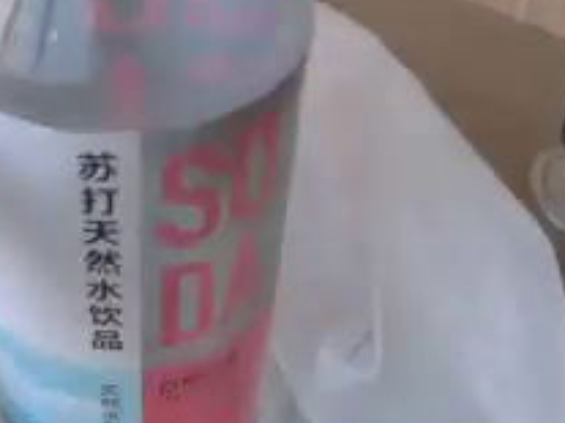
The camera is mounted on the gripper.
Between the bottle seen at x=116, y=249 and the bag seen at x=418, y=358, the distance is 10.3 cm.
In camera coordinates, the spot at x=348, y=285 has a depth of 20.8 cm.
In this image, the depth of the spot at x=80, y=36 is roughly 10.1 cm.
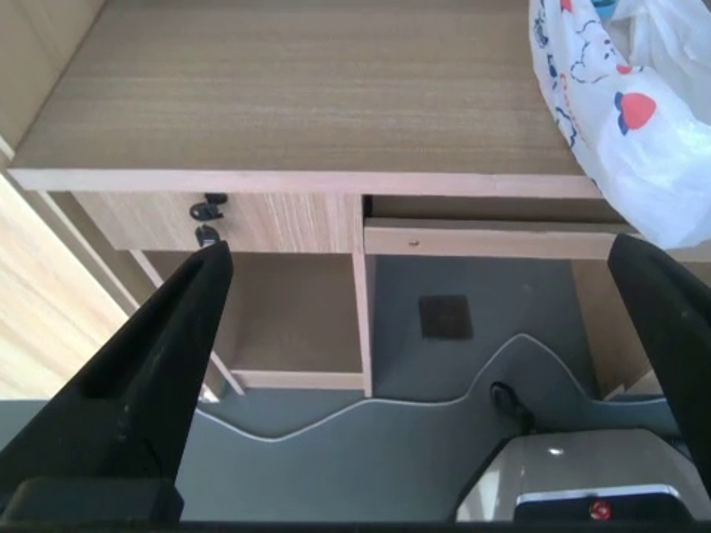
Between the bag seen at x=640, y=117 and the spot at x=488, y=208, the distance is 19.8 cm.
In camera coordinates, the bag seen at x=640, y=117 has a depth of 33.9 cm.
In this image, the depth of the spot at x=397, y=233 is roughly 53.6 cm.
